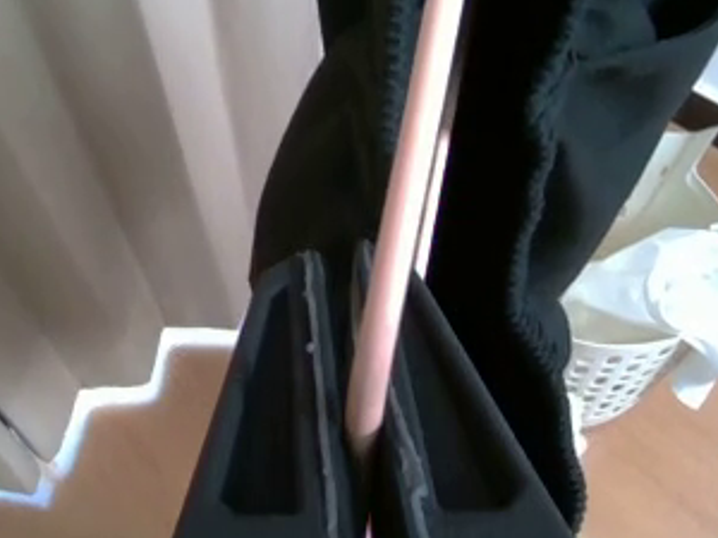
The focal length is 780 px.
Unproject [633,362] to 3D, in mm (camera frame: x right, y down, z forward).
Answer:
(366, 128, 1093)

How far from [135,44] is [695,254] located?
0.774 m

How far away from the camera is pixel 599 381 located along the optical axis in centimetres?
114.4

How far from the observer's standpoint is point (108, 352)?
1267mm

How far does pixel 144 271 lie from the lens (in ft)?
4.123

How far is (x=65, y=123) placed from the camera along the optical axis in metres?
0.983

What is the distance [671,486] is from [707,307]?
37.4 cm

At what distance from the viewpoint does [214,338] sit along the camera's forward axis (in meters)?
1.437

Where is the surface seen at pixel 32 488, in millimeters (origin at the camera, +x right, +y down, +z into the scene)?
(-556, 374, 1251)

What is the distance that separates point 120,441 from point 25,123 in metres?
0.629

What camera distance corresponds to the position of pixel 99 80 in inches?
38.28

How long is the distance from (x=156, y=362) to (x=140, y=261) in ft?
0.787

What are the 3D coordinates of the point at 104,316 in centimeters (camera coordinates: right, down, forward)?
(-40.8, 7.6, 120.1)

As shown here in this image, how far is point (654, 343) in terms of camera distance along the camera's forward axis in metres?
1.055

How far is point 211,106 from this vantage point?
1.118 meters

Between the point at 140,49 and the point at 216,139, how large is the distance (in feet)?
0.706

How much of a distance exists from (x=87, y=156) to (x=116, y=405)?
1.715 ft

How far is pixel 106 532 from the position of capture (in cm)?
121.8
